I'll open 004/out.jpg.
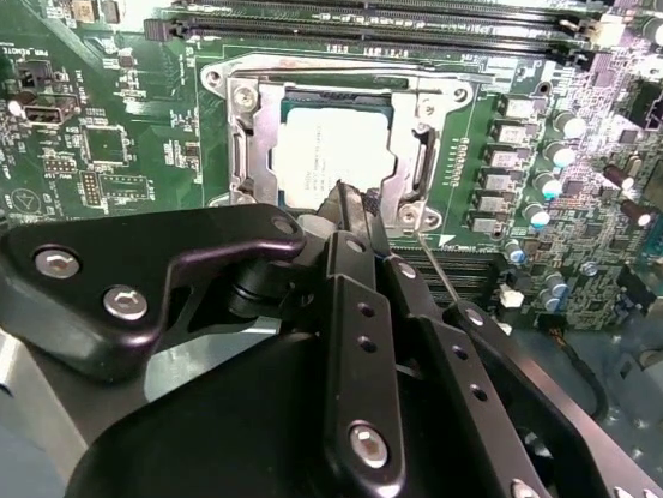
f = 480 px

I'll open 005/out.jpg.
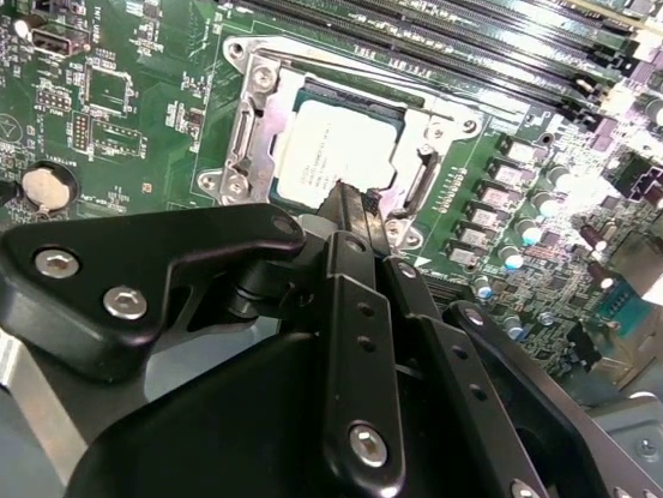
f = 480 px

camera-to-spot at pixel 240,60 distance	0.173 m
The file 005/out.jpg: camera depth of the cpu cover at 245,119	0.180 m
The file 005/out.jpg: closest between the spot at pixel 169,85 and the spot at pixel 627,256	the spot at pixel 169,85
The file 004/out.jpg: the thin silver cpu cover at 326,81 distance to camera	0.176 m
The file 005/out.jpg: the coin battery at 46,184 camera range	0.196 m
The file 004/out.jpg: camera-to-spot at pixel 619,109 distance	0.190 m
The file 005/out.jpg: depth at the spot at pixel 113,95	0.181 m
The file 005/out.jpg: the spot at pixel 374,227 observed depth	0.138 m
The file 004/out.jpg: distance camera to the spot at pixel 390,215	0.204 m
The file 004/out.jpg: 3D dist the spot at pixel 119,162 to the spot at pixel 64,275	0.139 m
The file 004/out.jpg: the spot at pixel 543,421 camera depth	0.098 m
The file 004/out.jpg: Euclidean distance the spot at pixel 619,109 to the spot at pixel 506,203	0.055 m
